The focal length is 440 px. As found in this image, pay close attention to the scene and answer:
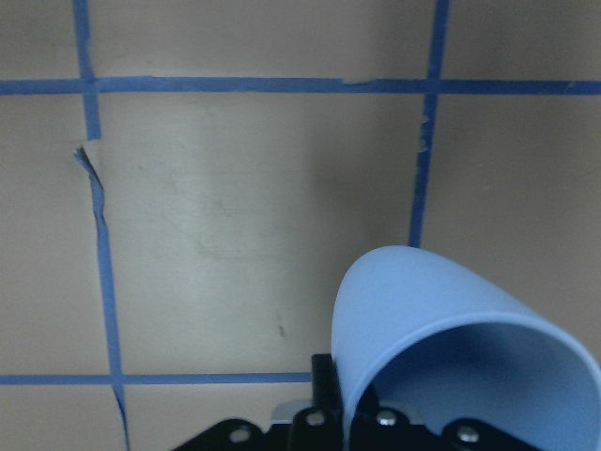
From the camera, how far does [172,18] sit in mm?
304

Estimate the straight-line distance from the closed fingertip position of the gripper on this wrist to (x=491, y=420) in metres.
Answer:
0.066

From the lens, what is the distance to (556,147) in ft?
1.098

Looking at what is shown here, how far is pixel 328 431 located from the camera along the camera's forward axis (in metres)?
0.108

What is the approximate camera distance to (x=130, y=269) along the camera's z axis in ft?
1.174

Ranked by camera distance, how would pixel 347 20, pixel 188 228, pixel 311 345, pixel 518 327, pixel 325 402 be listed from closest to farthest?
pixel 325 402
pixel 518 327
pixel 347 20
pixel 188 228
pixel 311 345

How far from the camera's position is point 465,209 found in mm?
348

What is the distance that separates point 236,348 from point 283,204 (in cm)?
13.6

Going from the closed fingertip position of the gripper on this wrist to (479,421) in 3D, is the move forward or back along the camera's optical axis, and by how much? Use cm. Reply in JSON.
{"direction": "back", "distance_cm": 5.2}

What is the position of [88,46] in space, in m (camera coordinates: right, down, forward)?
(-0.152, -0.128, 0.308)

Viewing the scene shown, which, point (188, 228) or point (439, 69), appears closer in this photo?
point (439, 69)

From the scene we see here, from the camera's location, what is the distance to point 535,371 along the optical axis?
16.3 cm

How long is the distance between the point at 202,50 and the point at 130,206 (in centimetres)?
13.1

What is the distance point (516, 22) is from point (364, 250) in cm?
19.9

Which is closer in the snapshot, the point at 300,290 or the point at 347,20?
the point at 347,20

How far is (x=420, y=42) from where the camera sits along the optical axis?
312 mm

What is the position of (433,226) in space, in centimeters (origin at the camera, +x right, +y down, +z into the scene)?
(10.5, 0.0, 35.2)

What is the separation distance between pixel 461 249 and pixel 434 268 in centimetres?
17.8

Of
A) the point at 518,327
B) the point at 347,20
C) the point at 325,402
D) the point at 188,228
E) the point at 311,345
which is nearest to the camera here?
the point at 325,402

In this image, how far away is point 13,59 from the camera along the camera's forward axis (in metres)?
0.310

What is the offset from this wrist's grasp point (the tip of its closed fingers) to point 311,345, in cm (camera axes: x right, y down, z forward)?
(-0.5, 4.6, 22.1)

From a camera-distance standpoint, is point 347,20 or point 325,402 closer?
point 325,402

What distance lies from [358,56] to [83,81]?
0.200m

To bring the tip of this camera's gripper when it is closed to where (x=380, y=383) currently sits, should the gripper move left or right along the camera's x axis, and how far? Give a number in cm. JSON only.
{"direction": "right", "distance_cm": 2.4}

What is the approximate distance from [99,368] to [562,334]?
0.369 metres

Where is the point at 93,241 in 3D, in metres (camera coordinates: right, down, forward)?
(-0.169, 0.012, 0.350)

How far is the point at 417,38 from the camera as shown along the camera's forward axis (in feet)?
1.020
